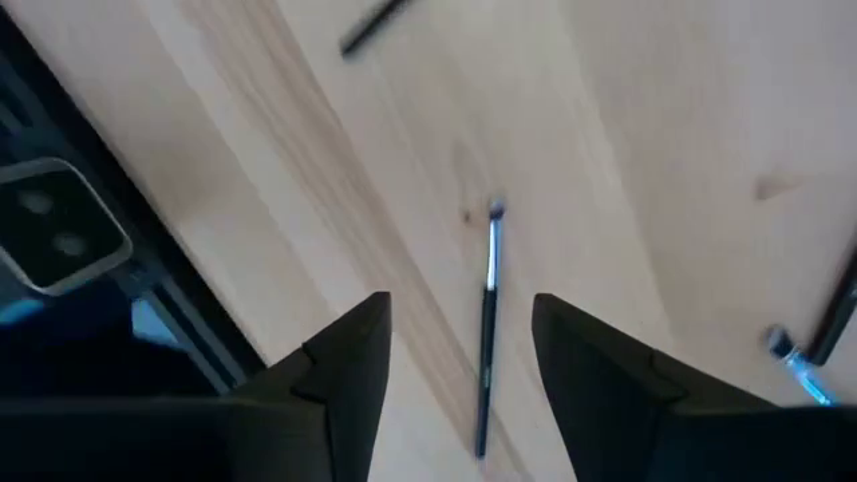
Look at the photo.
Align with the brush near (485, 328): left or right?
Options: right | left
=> right
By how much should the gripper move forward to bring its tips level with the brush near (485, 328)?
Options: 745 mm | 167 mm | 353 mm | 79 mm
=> 79 mm
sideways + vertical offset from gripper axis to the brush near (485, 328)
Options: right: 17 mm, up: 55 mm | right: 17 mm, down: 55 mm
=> right: 17 mm, down: 55 mm
